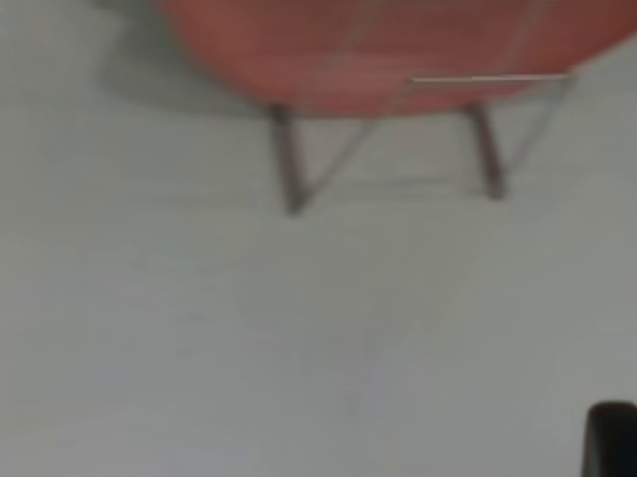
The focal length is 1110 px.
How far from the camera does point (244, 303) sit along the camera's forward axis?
34.3 cm

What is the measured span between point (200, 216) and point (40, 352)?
0.063 m

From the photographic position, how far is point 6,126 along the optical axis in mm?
350

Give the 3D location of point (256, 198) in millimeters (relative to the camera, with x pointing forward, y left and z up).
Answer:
(357, 20, 13)

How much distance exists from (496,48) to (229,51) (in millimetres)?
89

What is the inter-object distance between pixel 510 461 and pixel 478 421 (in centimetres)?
1.6

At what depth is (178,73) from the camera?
0.366m

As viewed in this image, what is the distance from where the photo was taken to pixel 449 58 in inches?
13.93

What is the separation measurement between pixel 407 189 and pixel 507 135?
0.044 metres

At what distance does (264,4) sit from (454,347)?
122 mm

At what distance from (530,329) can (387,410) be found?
2.22 inches

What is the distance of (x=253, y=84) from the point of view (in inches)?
13.18

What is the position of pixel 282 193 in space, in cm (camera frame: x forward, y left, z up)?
(36.0, 1.2, 1.5)

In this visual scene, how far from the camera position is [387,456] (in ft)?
1.092

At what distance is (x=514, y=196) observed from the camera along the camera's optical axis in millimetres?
376

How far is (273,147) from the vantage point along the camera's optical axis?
364 mm

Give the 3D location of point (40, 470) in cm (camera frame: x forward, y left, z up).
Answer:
(31.5, 7.6, -6.4)

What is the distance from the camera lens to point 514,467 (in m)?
0.338
